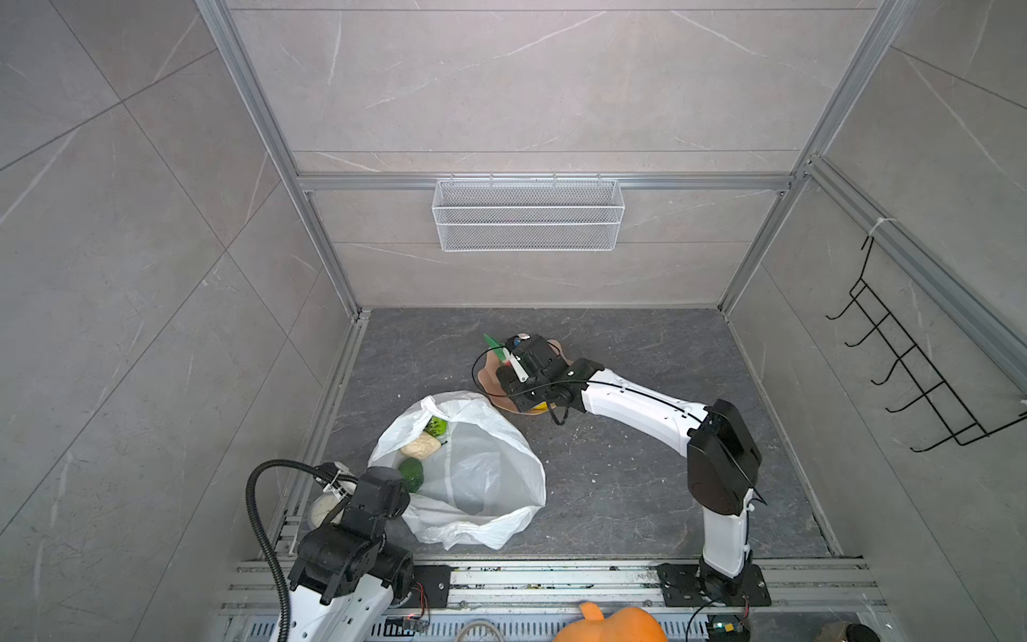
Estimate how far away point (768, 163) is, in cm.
91.7
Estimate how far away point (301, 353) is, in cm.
98.8
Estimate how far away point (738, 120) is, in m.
0.845
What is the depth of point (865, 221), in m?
0.743
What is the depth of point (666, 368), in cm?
108.9
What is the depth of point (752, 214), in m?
1.011
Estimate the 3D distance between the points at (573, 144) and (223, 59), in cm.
69.6
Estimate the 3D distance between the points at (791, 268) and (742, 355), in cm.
29.7
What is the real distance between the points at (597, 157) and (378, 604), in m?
0.980
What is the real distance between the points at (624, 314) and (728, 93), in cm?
60.2
